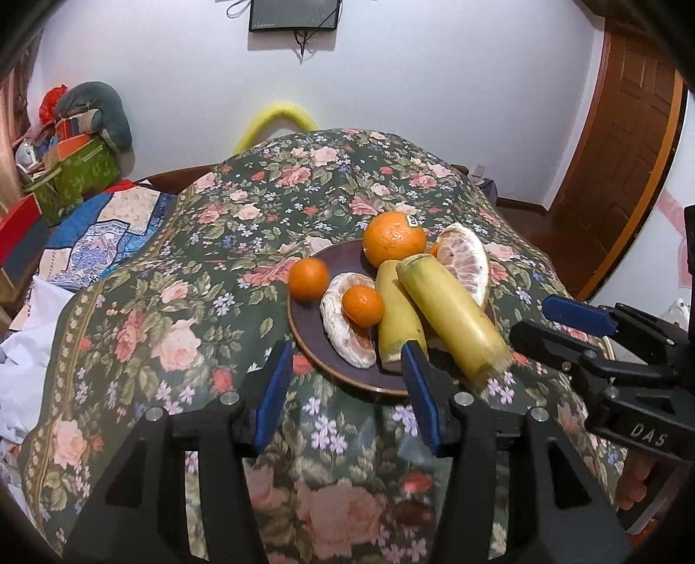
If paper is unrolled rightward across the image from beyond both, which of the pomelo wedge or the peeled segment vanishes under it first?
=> the peeled segment
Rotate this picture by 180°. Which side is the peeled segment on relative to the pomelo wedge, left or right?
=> right
